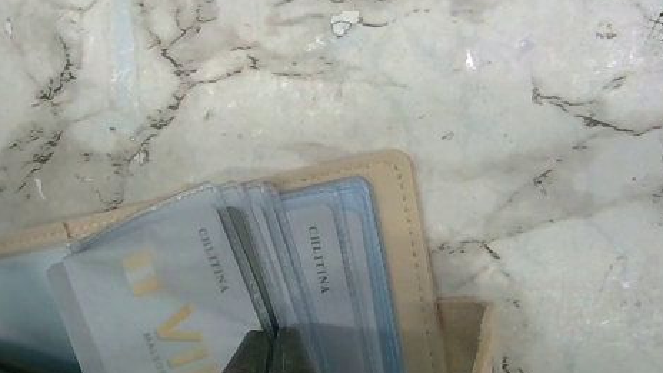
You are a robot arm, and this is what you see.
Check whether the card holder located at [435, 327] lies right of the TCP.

Yes

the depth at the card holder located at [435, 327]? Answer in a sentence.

Seen from the camera, the card holder located at [435, 327] lies at a depth of 149 millimeters.

